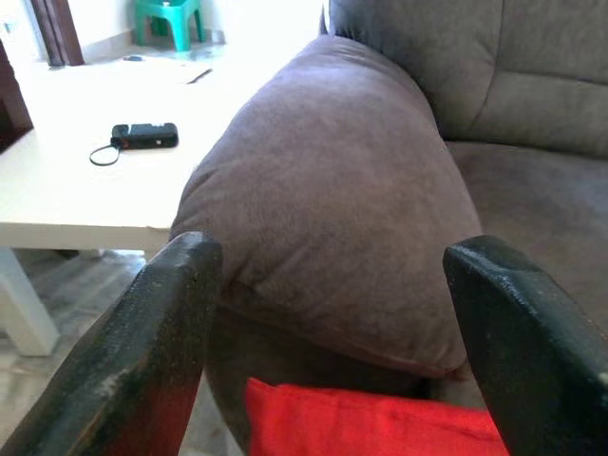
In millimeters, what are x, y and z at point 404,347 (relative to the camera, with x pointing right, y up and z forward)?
(66, -83, 266)

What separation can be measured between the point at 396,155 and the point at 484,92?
45.4 centimetres

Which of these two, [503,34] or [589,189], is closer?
[589,189]

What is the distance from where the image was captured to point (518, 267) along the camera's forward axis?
3.07 inches

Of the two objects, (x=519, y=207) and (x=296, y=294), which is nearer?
(x=296, y=294)

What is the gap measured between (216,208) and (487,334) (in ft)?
0.700

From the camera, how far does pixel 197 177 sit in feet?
0.983

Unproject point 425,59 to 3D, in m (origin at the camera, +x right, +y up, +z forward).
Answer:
(0.200, 0.290, 0.664)

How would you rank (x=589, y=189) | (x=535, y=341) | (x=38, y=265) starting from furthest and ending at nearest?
(x=38, y=265), (x=589, y=189), (x=535, y=341)

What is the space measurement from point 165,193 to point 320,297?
473 millimetres

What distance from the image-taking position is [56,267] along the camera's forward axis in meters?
0.947

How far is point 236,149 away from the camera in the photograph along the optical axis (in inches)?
12.02

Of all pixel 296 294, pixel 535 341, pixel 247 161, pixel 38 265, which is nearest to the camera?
pixel 535 341

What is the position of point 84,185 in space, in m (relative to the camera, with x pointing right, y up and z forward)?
(-0.374, 0.069, 0.637)

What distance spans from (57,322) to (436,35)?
37.13 inches

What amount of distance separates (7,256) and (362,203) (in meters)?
0.652

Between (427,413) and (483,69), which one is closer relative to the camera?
(427,413)

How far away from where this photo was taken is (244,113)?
1.208ft

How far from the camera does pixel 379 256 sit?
25.4 cm

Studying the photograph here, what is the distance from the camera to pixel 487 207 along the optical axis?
50.6 centimetres

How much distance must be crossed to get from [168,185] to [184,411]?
0.636 m

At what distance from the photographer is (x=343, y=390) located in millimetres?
276

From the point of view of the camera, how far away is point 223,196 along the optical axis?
26.8cm
